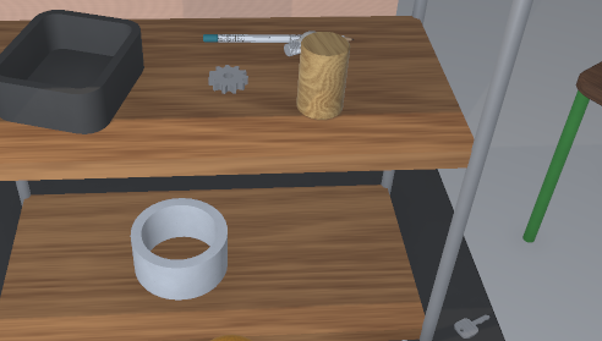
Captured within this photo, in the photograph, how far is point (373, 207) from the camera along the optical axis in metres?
0.86

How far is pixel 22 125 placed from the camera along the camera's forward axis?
574 mm

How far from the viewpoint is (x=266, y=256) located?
31.13 inches

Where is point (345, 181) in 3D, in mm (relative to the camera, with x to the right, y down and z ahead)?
(54, 13, 914)

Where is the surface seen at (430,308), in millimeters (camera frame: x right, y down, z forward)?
(121, 130, 709)

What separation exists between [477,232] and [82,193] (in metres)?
1.19

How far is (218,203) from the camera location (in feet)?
2.77

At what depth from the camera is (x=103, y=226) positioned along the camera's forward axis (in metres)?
0.81

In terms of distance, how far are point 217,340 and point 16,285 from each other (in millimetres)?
233

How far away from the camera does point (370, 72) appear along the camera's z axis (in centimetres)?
65.8

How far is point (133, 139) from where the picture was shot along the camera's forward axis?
569 millimetres

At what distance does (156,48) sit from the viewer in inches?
26.28

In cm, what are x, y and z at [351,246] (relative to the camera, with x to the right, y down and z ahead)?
(5.5, 8.2, 81.0)

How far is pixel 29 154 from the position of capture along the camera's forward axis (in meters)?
0.55

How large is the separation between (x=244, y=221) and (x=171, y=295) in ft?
0.43
